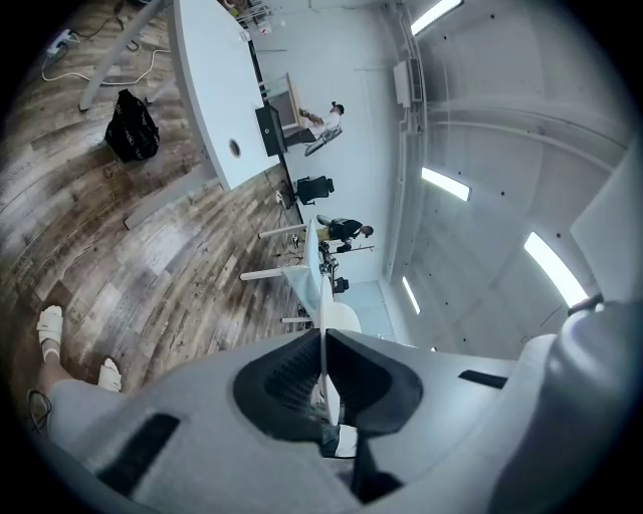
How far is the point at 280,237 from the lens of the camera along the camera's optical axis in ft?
8.533

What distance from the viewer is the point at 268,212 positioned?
225.1 cm

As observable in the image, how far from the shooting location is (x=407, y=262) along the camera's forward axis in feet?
12.748

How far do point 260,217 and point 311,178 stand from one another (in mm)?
1977

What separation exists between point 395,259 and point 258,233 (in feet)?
13.915

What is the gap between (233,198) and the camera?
1410mm

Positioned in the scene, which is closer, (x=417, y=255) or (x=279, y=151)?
(x=279, y=151)

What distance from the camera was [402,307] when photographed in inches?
180.67

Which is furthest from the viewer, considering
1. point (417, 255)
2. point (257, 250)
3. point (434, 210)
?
point (417, 255)

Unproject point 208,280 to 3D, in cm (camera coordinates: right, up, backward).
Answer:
(-86.0, -18.1, -99.0)

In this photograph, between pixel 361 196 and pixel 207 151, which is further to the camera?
pixel 361 196

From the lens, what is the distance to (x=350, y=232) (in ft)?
9.664

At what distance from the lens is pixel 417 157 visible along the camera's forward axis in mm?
2673

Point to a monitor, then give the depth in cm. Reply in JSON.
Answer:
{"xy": [268, 132], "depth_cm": 54.7}

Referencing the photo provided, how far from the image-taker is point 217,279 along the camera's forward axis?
1.087m

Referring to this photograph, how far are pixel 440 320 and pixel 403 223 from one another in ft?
9.557

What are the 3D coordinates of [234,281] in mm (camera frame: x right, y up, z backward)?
(-816, -233, -1297)

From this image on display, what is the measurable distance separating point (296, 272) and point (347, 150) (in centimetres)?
311.9
